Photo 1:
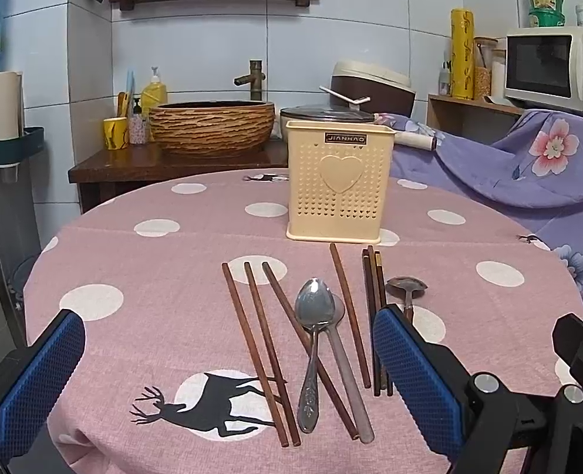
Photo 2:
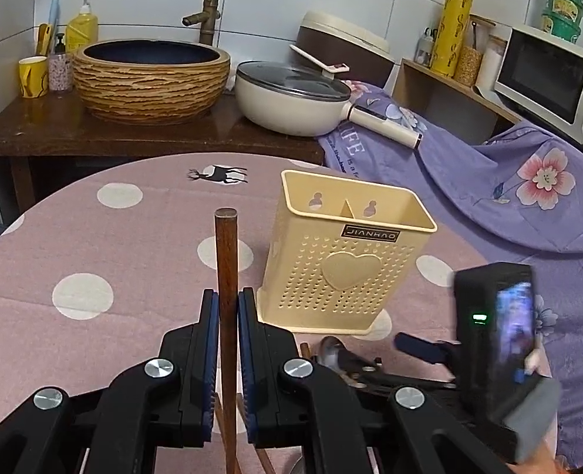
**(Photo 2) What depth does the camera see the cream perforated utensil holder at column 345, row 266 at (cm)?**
32.4 cm

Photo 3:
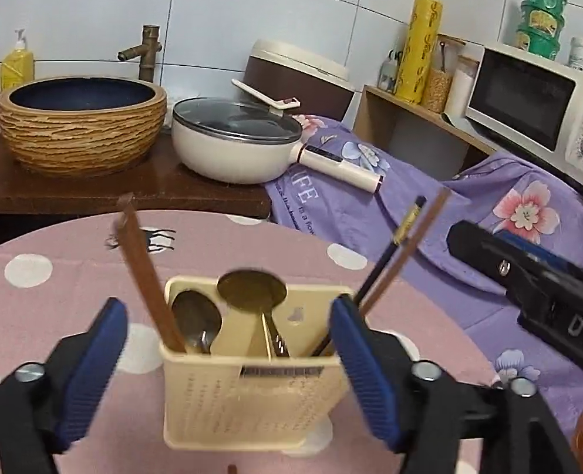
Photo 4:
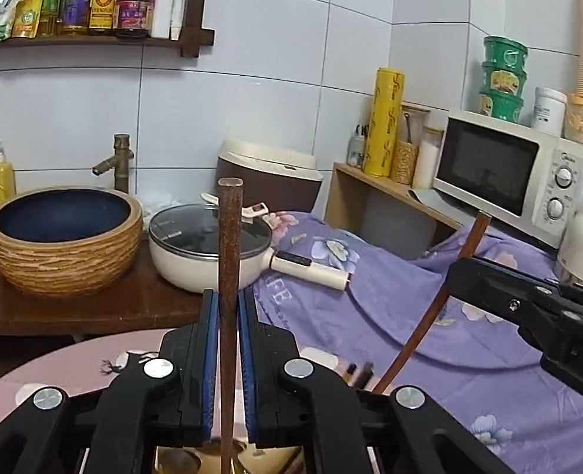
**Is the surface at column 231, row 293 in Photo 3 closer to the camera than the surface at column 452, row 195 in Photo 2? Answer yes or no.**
yes

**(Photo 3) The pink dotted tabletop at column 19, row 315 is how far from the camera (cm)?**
32.2 cm

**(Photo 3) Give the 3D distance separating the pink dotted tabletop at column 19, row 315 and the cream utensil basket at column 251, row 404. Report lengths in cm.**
29.7 cm

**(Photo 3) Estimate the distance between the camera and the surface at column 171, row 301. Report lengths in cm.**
23.7 cm

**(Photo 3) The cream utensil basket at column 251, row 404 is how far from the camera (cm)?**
23.5 cm

